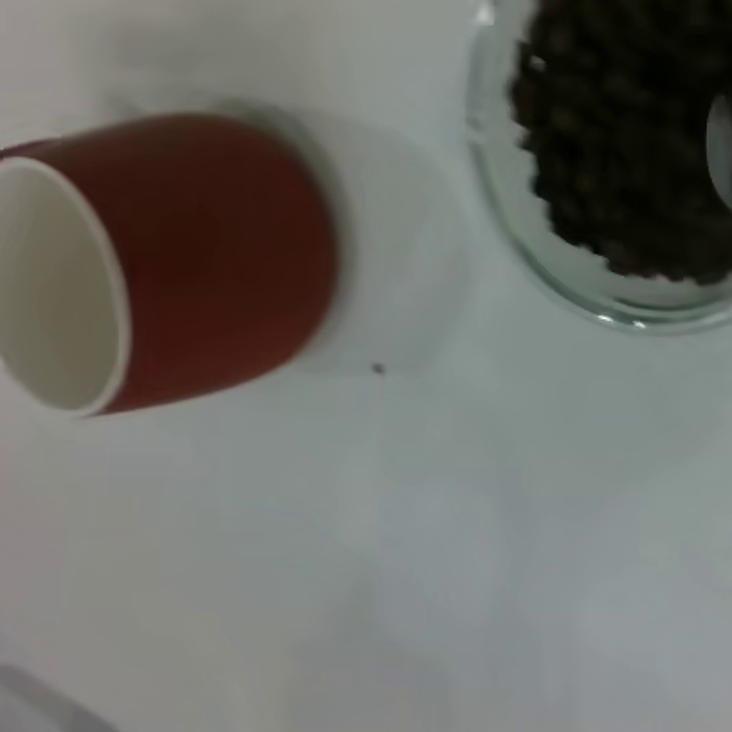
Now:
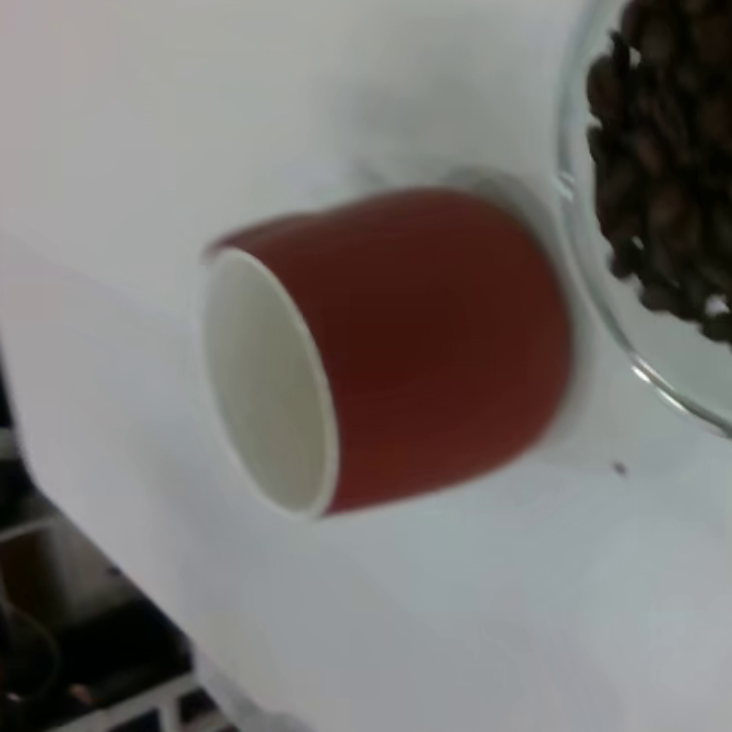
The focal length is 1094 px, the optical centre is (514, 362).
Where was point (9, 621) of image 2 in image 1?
out of view
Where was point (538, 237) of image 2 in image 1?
[306, 166]
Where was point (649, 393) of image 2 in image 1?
[409, 306]
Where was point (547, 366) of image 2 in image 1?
[318, 281]
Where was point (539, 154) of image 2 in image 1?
[310, 90]
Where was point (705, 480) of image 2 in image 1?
[458, 379]
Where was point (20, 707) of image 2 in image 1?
out of view
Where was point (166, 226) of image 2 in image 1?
out of view
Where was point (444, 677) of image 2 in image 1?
[186, 594]
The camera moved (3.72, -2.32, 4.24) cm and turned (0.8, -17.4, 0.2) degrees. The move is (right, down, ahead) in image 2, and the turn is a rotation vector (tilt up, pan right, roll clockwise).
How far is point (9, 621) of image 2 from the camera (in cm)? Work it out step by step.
In image 1: out of view, so can't triangulate
Estimated depth ~ 299.1 cm
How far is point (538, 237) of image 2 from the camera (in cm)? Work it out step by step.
In image 1: (306, 166)
Lens distortion: small
Corrected for the turn = (306, 166) rotated by (-0.8, 17.4, -0.2) degrees = (641, 184)
Disparity in x = 641 - 538 = 103 px
Pixels from centre = 641 - 514 = 127 px
Depth = (focal length * move right - pixels from centre * move ahead) / disparity = (1094 * 3.72 - 127 * 4.24) / 103 = (4069.68 - 538.48) / 103 = 3531.2 / 103 = 34.3 cm
